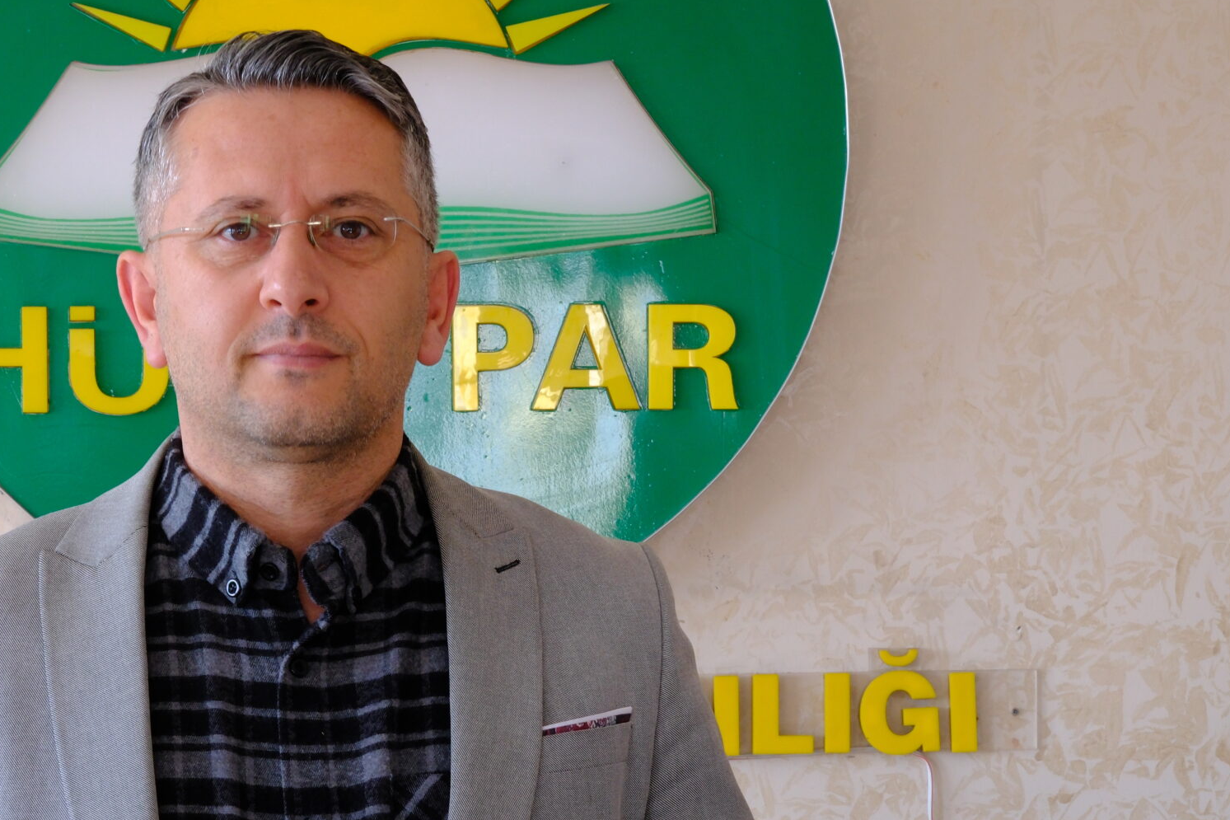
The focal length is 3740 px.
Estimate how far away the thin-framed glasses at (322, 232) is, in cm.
210.0
